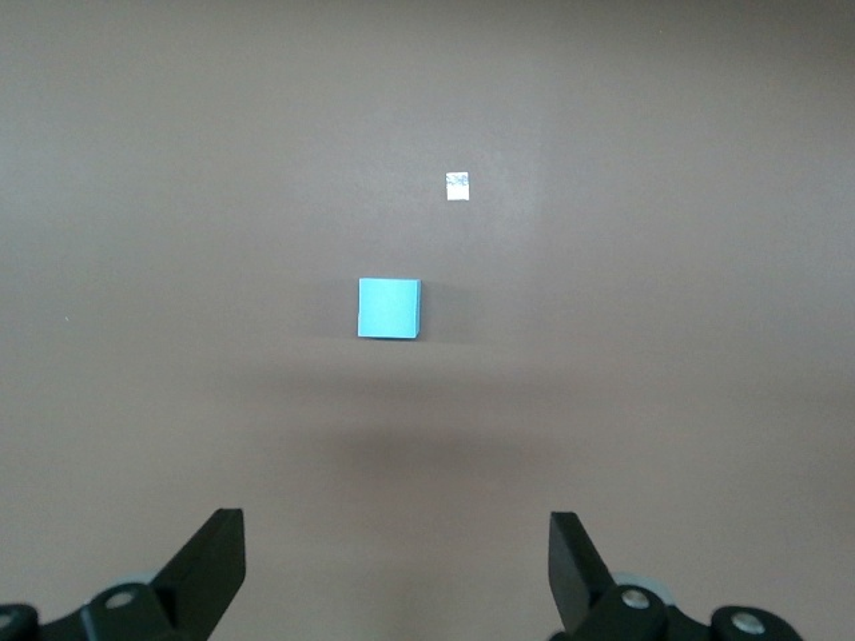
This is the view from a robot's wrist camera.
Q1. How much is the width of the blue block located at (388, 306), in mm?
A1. About 64 mm, judging by the image.

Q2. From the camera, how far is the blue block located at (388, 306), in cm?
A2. Depth: 54.3 cm.

